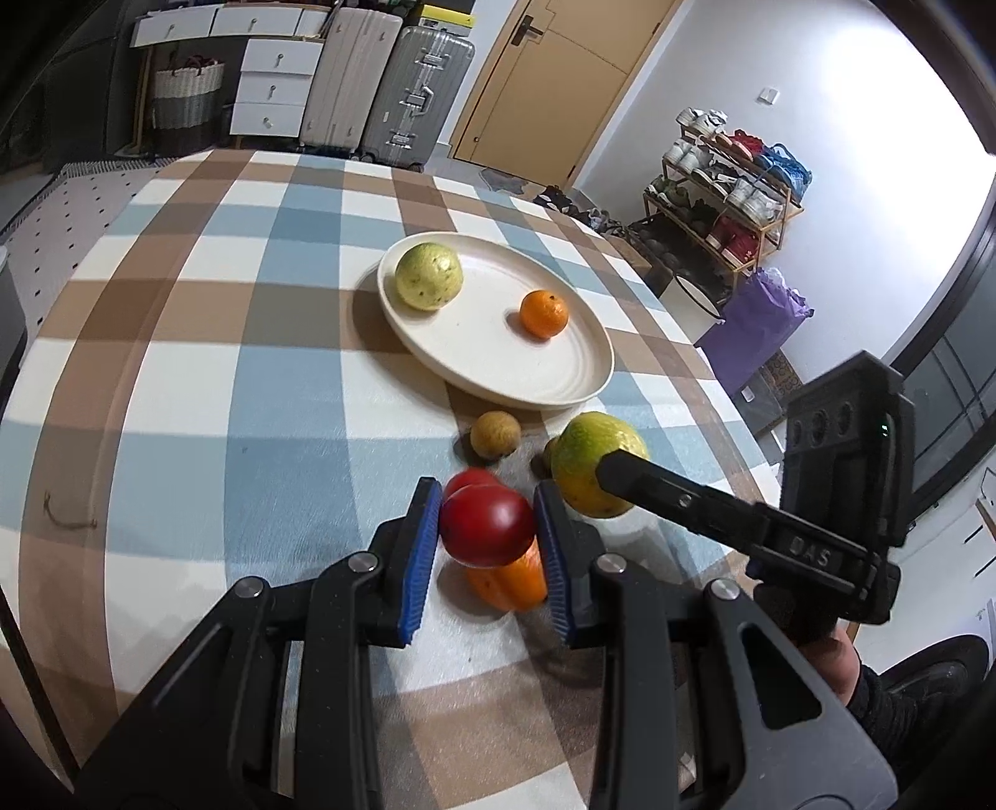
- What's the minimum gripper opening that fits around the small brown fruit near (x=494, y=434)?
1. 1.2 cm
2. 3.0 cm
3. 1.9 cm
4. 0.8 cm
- 2
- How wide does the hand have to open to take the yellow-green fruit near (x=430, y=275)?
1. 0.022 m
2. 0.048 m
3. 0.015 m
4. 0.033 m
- 2
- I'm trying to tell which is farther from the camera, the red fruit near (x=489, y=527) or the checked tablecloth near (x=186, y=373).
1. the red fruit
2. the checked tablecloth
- 2
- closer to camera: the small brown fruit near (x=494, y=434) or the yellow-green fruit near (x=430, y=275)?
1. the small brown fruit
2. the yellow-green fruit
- 1
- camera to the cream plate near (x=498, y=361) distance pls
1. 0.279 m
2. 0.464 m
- 1
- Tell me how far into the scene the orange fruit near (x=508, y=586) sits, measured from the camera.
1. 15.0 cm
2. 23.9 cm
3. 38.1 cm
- 1
